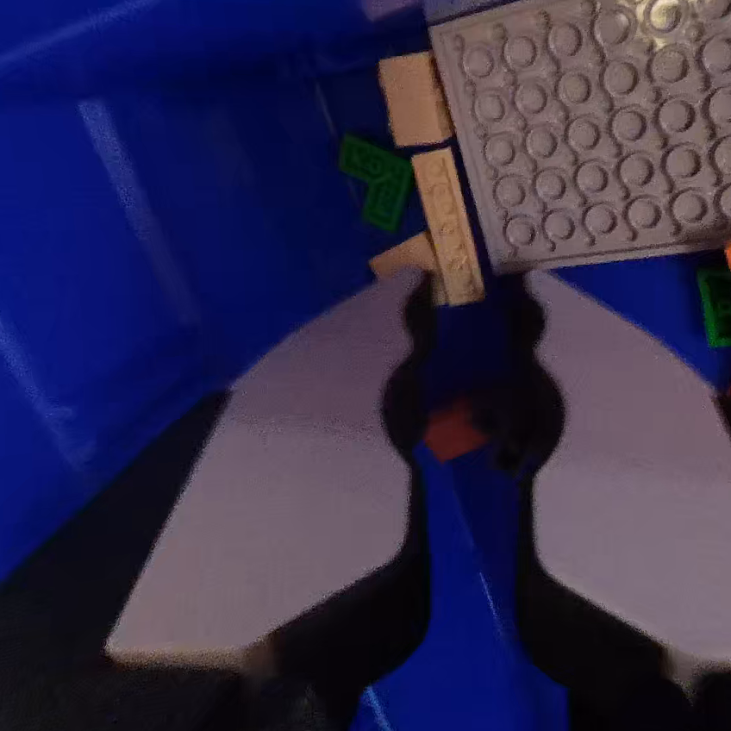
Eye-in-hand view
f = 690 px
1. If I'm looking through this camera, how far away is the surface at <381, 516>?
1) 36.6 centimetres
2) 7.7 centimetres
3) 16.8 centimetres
2) 7.7 centimetres
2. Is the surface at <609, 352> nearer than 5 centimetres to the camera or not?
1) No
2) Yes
1) No
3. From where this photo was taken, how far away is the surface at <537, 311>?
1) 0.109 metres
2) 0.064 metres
1) 0.109 metres
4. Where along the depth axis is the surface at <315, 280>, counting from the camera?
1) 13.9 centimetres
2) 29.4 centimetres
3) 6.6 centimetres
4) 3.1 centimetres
1) 13.9 centimetres
